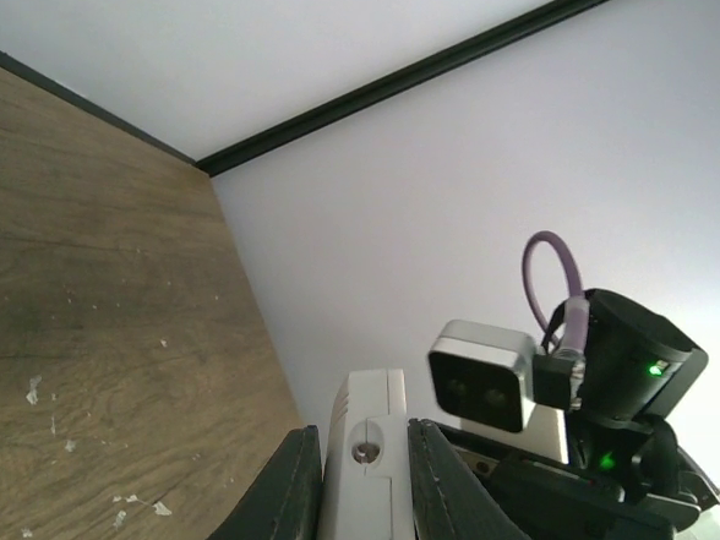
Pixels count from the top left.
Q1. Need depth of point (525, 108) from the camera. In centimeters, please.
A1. 82.3

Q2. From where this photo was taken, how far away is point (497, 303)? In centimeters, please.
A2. 81.2

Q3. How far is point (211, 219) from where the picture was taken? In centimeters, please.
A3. 76.5

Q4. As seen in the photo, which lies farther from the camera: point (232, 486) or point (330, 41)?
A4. point (330, 41)

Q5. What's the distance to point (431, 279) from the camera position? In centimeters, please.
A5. 82.7

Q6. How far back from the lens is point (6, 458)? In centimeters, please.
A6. 28.3

